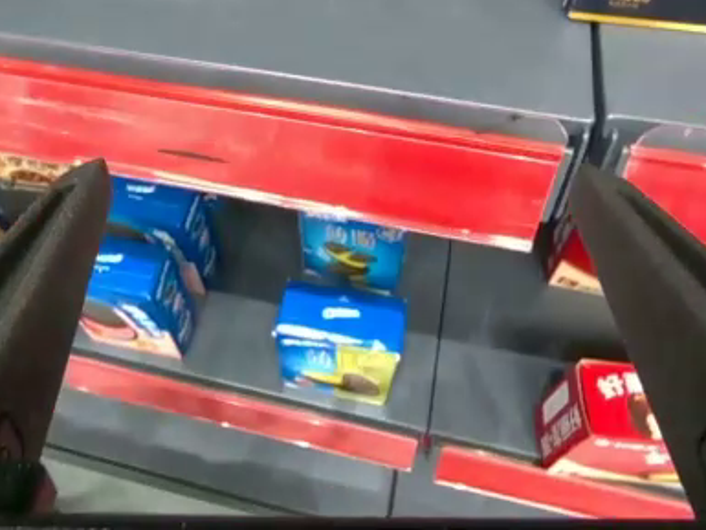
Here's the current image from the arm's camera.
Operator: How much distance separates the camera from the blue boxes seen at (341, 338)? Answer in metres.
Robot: Roughly 0.477 m from the viewpoint.
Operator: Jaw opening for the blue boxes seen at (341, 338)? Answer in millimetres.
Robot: Around 101 mm across.
